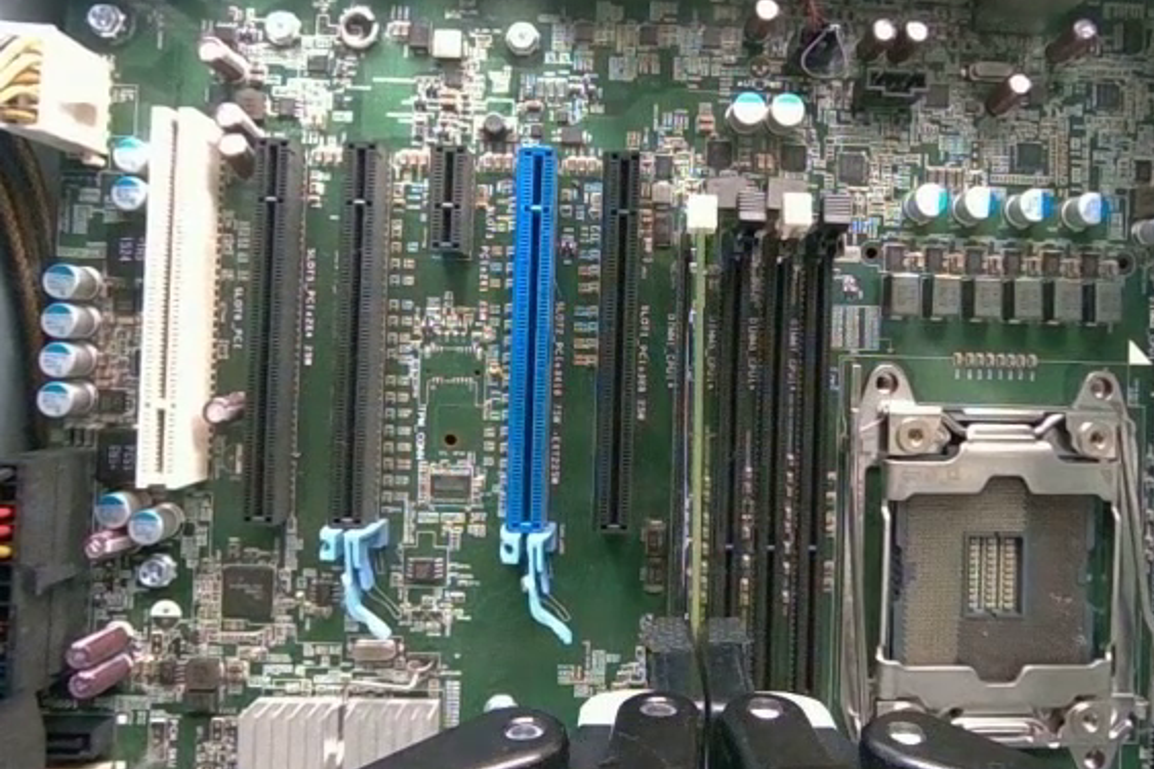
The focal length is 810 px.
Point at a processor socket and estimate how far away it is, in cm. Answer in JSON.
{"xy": [995, 556], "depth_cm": 20.2}
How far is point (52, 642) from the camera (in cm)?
17.9
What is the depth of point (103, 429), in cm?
19.1
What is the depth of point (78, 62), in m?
0.18
